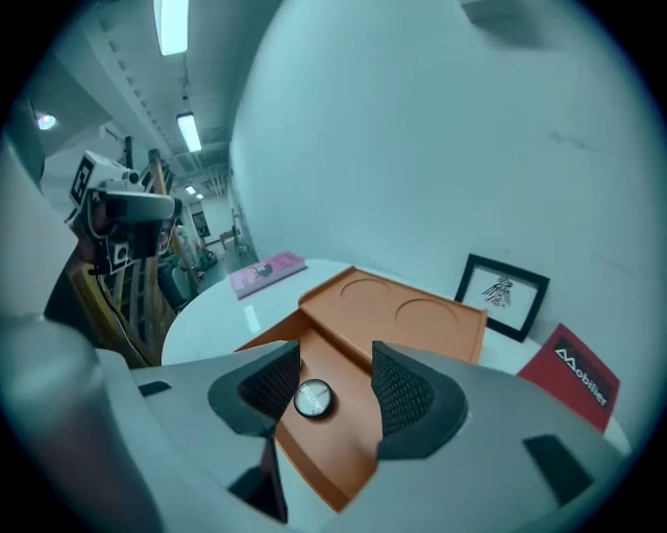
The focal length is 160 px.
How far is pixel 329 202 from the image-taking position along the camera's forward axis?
537mm

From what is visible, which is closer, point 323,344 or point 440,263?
point 323,344

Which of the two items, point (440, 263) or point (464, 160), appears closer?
point (464, 160)

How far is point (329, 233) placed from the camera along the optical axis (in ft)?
1.994

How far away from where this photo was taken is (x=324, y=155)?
18.26 inches

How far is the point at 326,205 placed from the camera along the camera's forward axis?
55.9 cm

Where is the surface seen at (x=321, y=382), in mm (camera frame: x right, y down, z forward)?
(-15, 143, 166)

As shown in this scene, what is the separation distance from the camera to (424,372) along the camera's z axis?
0.201 ft

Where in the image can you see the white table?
(215,313)

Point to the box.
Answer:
(417,313)

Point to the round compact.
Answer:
(313, 400)

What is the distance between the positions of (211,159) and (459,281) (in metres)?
4.351

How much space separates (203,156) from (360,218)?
3906 millimetres

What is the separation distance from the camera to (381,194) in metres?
0.359

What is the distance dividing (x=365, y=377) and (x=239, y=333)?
10.70 inches

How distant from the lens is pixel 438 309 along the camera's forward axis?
191 millimetres

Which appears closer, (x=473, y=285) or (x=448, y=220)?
(x=473, y=285)

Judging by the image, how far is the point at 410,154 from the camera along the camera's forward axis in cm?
26.2

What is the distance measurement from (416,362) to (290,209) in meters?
0.905

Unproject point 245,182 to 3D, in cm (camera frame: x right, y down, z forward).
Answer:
(-108.7, -102.2, 165.2)
